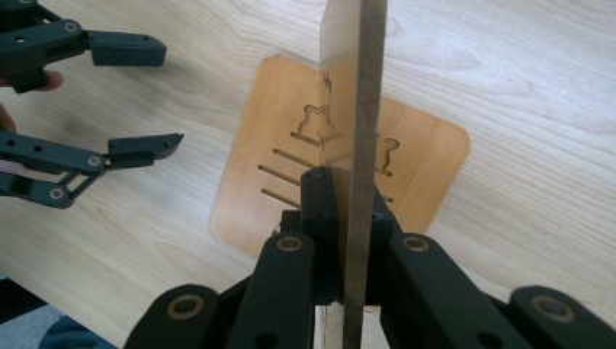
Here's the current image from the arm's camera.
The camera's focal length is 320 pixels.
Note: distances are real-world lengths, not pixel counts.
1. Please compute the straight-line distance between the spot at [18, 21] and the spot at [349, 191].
20.5 cm
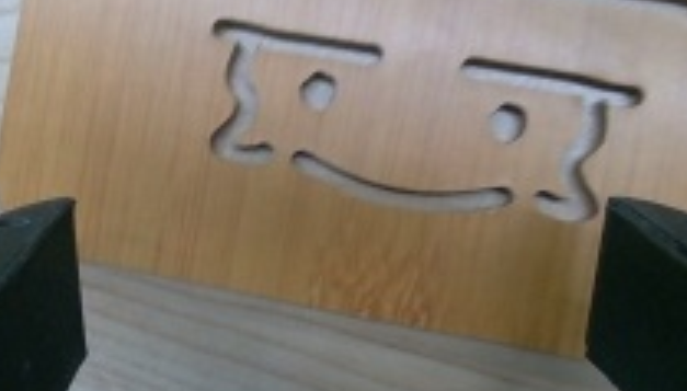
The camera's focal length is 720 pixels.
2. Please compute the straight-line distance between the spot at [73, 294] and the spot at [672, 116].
9.6 cm
